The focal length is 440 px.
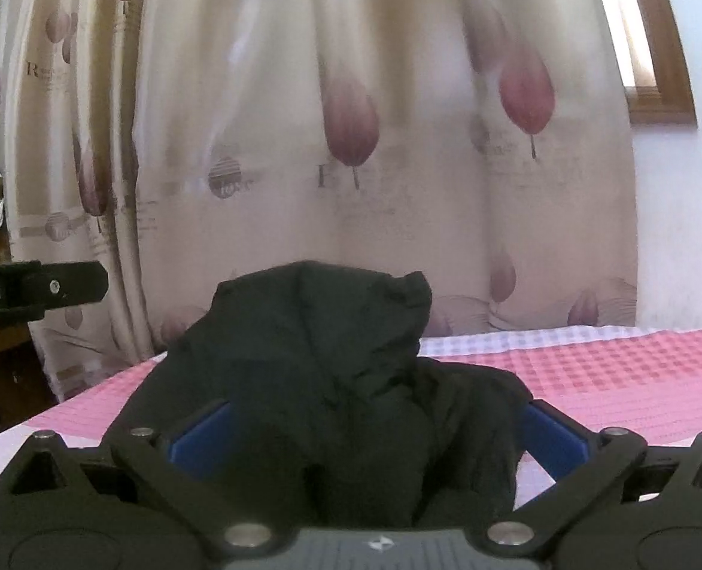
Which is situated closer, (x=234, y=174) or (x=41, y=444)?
(x=41, y=444)

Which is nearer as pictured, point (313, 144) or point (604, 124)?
point (604, 124)

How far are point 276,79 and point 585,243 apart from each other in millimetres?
595

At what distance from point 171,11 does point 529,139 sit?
0.708 metres

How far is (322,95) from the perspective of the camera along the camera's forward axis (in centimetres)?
65.3

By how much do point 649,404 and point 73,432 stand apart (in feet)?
2.313

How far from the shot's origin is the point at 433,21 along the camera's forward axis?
60.1 centimetres

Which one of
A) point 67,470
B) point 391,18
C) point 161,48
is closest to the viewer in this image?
point 67,470

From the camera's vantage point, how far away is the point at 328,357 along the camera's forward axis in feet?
1.076

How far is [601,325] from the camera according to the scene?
2.096ft

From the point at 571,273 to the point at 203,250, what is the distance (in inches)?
26.34

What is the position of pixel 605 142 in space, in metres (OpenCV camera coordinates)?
(0.379, -0.218, 0.575)

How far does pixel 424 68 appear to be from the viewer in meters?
0.629

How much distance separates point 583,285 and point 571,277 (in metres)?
0.026

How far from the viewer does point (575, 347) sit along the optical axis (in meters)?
0.597

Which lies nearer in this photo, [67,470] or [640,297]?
[67,470]

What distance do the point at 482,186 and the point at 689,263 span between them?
14.56 inches

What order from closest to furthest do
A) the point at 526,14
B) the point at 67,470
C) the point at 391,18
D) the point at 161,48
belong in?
the point at 67,470, the point at 526,14, the point at 391,18, the point at 161,48

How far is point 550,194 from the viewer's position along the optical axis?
60.8 centimetres

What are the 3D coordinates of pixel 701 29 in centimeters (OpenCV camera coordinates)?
(57.2, -43.6, 48.4)

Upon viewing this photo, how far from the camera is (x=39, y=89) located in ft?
2.971

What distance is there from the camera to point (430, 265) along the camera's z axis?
714 mm

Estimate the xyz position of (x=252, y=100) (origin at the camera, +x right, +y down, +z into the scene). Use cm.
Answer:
(-18.6, -34.0, 77.1)
